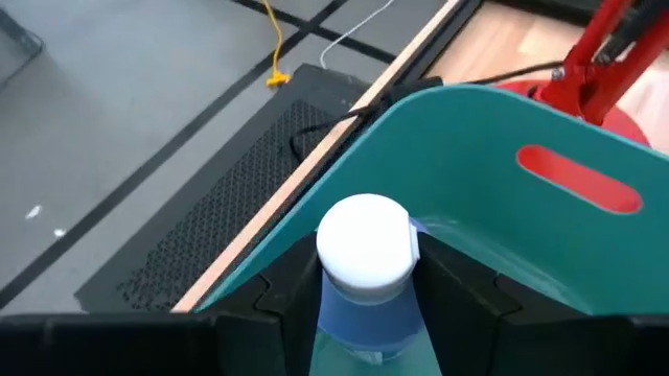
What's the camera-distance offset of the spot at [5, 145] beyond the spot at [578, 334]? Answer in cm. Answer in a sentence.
Relative to the camera, the spot at [5, 145] is deeper than the spot at [578, 334] by 143.4 cm.

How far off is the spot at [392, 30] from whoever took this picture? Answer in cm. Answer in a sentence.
In this image, the depth of the spot at [392, 30] is roughly 161.0 cm.

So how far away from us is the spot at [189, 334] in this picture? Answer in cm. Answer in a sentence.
Seen from the camera, the spot at [189, 334] lies at a depth of 3.5 cm.

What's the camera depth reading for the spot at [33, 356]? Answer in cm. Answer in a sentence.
The distance from the camera to the spot at [33, 356] comes out to 3.6 cm.

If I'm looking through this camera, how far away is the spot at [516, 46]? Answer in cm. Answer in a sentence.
The distance from the camera to the spot at [516, 46] comes out to 32.3 cm.

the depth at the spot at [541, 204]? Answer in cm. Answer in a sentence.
The estimated depth of the spot at [541, 204] from the camera is 20.0 cm.

